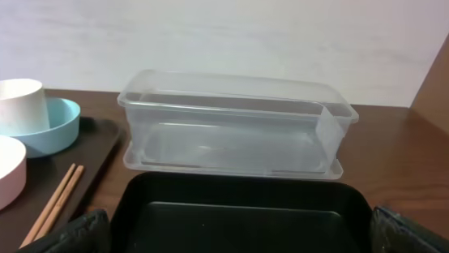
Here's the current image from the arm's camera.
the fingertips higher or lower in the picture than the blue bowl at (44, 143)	Lower
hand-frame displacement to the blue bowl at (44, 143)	Left 26 centimeters, down 9 centimeters and forward 24 centimeters
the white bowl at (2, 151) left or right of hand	Left
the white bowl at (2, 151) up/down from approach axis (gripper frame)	Down 8 centimeters
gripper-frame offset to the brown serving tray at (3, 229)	Left 24 centimeters, down 13 centimeters and forward 13 centimeters
